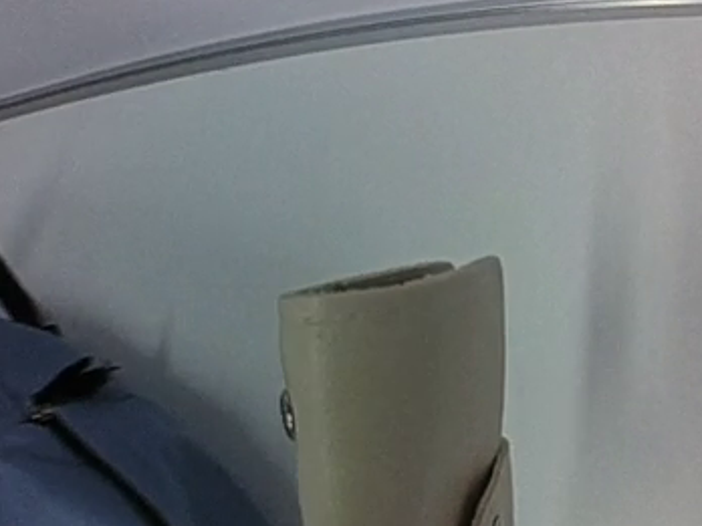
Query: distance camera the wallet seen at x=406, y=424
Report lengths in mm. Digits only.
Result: 102
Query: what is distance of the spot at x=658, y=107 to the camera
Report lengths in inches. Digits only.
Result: 15.3
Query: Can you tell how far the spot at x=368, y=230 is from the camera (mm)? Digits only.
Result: 435
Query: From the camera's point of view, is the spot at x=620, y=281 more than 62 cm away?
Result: Nope
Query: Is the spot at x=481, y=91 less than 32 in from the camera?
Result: Yep
